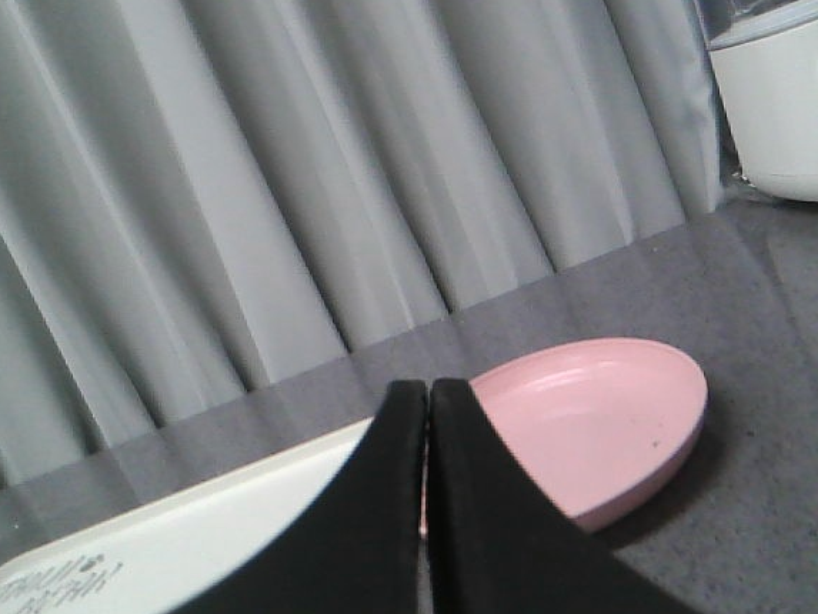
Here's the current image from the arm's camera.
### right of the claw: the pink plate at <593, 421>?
Yes

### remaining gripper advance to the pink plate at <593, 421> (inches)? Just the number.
10.7

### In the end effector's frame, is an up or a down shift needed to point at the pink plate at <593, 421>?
down

